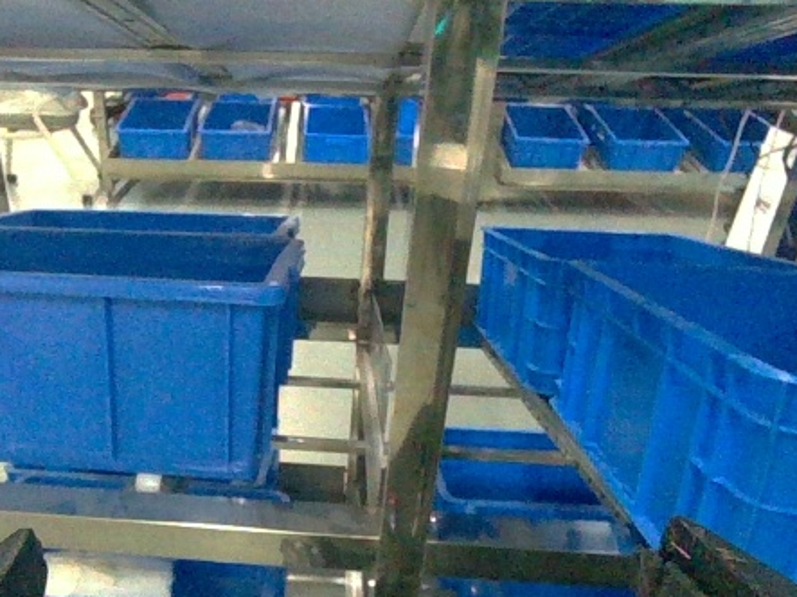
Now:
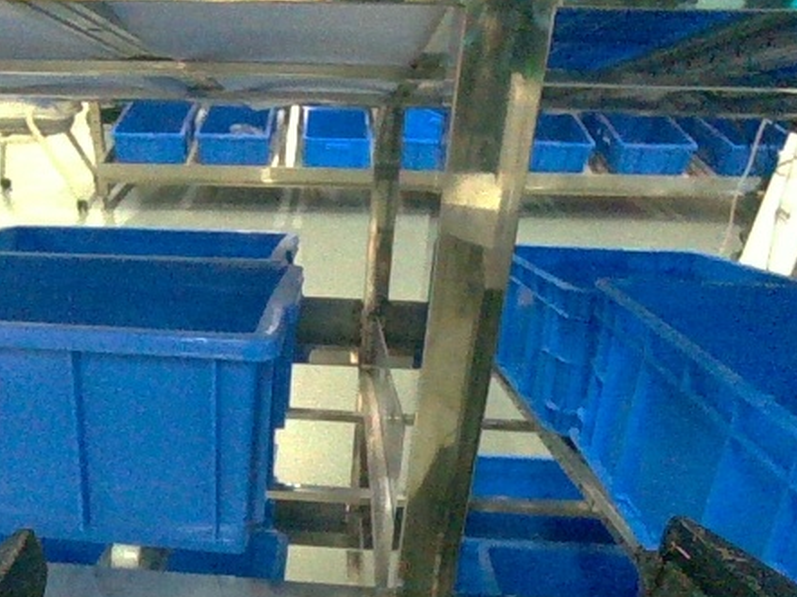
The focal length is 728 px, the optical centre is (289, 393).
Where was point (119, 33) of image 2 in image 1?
[149, 22]
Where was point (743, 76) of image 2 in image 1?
[694, 64]
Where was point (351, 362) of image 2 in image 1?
[349, 338]
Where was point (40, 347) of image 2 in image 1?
[77, 296]
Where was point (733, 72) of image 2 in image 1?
[685, 61]
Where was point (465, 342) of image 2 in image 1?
[440, 280]
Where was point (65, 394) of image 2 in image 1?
[98, 337]
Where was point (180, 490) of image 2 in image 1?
[197, 423]
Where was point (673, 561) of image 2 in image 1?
on the gripper
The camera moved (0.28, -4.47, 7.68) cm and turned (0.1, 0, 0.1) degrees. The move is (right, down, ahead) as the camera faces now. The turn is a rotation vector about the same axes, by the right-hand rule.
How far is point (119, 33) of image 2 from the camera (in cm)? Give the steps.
In image 1: (149, 22)
Lens distortion: small
Corrected for the turn = (149, 22) rotated by (-0.1, 0, -0.1) degrees = (148, 24)
Shift in x = 148 - 119 = 29 px
Pixels from centre = 148 - 289 = -141 px
Depth = (focal length * move right - pixels from centre * move ahead) / shift = (728 * 0.28 - (-141) * 7.68) / 29 = (203.84 - (-1082.88)) / 29 = 1286.72 / 29 = 44.4 cm
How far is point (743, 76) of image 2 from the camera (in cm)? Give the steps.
In image 1: (694, 64)
Lens distortion: small
Corrected for the turn = (694, 64) rotated by (-0.1, 0, -0.1) degrees = (693, 65)
Shift in x = 693 - 743 = -50 px
Pixels from centre = 693 - 289 = 404 px
Depth = (focal length * move right - pixels from centre * move ahead) / shift = (728 * 0.28 - 404 * 7.68) / (-50) = (203.84 - 3102.72) / (-50) = -2898.88 / (-50) = 58.0 cm
